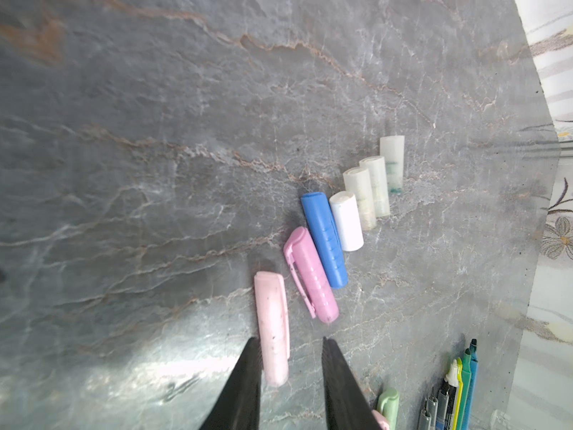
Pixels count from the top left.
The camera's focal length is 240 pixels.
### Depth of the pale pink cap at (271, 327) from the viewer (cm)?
I'd estimate 11.9 cm.

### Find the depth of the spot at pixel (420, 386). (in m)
0.253 m, roughly.

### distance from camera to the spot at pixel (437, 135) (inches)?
Approximately 8.2 in.

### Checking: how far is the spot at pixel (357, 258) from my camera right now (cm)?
The camera is 16.8 cm from the spot at pixel (357, 258).

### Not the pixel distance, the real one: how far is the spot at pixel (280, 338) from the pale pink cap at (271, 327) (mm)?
Around 8 mm.

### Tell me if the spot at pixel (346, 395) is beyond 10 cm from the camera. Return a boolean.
false

